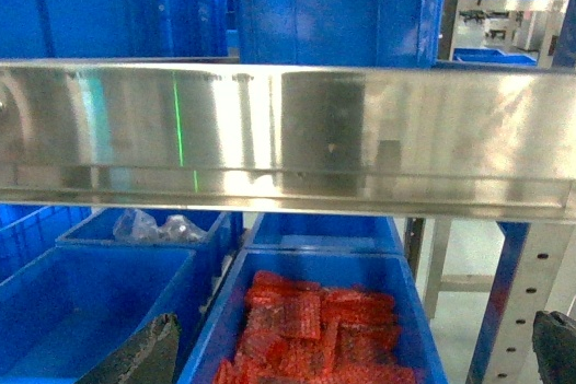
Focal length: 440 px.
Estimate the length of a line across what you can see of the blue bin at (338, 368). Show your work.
True size: about 34.9 cm
Edges: (185, 368), (441, 368)
Size in pixels = 441 - 185 = 256 px
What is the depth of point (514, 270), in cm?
50.9
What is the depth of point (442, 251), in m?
1.215
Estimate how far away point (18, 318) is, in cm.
82.9
